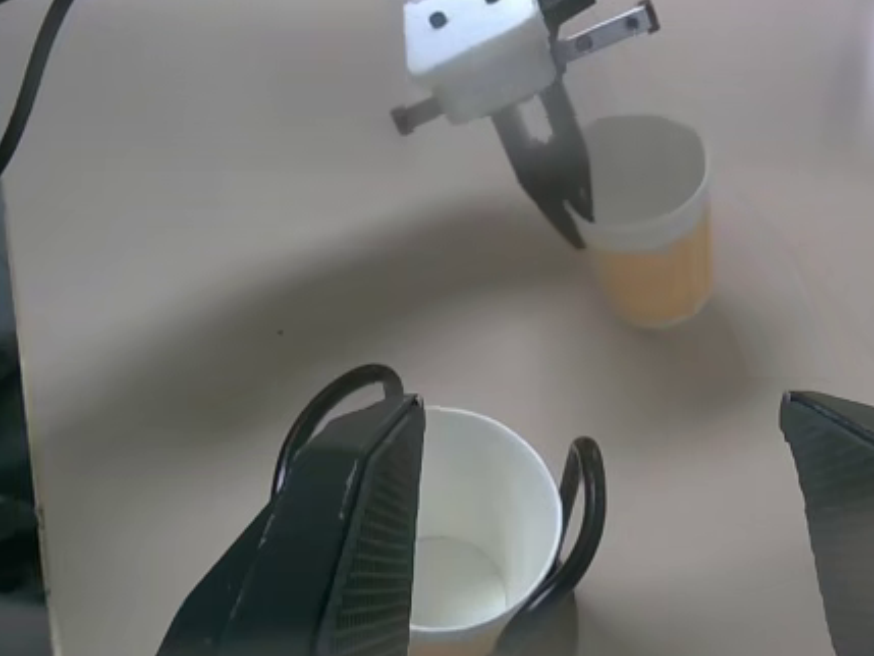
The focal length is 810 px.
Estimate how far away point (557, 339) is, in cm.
39.7
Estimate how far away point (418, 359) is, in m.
0.38
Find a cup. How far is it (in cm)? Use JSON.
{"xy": [650, 221], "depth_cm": 33.6}
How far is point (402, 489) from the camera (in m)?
0.09
